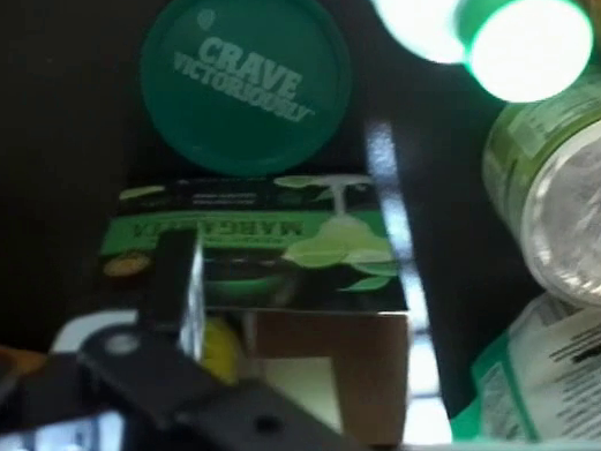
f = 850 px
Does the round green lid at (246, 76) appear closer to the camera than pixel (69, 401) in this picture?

No.

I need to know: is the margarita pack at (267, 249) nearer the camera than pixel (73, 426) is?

No.

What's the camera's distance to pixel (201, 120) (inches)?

About 14.0 in.

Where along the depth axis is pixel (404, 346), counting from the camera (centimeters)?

About 28.5 cm.

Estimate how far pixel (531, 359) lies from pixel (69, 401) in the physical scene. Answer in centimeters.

About 29.5 cm.

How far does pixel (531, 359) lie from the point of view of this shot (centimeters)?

About 37.6 cm.

